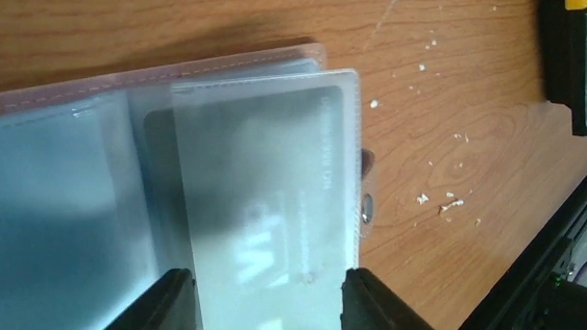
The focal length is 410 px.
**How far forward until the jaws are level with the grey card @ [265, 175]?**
2.6 centimetres

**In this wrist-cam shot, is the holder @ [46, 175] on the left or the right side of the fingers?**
Left

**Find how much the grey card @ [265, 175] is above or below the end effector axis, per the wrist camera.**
1.7 centimetres up

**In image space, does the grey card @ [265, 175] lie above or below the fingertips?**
Above

